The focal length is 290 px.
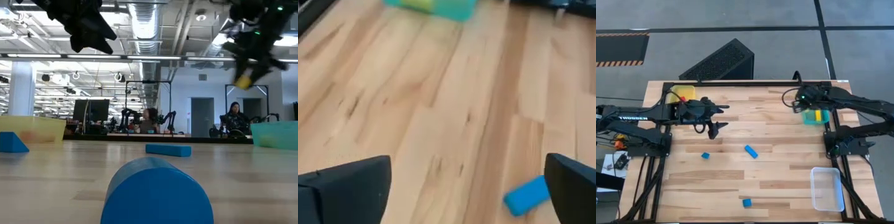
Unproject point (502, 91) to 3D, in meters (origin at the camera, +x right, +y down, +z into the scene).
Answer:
(0.083, -0.031, 0.432)

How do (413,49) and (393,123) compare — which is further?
(413,49)

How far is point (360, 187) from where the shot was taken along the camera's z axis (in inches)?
3.09

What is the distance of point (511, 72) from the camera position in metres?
0.459

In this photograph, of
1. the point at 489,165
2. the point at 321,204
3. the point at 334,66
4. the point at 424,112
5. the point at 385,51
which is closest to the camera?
the point at 321,204

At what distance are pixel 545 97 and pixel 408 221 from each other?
0.267m

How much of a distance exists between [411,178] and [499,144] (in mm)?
122

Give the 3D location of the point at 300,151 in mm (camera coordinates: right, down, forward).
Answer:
(-176, 47, 340)

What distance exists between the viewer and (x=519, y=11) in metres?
0.568

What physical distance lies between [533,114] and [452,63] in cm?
14.8

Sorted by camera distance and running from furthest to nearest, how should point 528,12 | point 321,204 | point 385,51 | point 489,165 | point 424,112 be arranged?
1. point 528,12
2. point 385,51
3. point 424,112
4. point 489,165
5. point 321,204

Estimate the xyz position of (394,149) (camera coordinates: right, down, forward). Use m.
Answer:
(-0.066, 0.047, 0.355)

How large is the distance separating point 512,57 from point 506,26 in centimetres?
8.1

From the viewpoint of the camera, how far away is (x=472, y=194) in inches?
12.95

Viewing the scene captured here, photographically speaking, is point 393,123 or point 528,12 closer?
point 393,123

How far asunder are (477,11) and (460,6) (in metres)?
0.056

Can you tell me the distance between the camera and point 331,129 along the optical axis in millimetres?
363

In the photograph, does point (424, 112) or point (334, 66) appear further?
point (334, 66)

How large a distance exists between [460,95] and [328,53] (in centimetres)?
21.7

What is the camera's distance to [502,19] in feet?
1.791

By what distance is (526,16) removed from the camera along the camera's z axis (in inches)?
22.04

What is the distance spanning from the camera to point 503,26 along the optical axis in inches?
20.89

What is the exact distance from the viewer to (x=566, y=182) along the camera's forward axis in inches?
3.53
